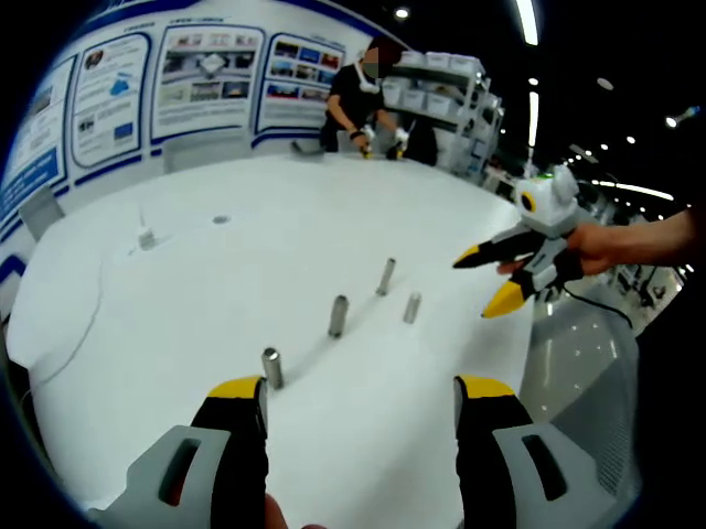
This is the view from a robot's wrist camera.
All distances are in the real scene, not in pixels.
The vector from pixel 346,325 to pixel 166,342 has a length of 22.7 cm.
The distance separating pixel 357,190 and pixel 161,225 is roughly 57.8 cm.
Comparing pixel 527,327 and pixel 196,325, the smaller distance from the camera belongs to pixel 196,325.
